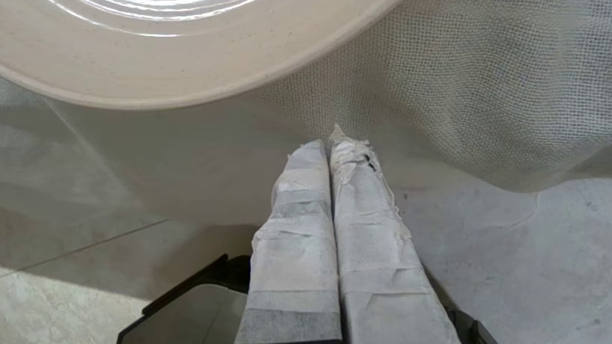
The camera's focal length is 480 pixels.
cream plate visible? Yes or no? Answer: yes
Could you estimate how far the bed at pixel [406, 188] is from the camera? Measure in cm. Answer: I'd need a view that shows the bed, and this one doesn't.
Estimate the camera's range to the spot at [3, 295]. Measure in cm. Answer: 87.4 centimeters
closest to cam between the spot at [528, 291] and the spot at [514, 85]? Answer: the spot at [514, 85]
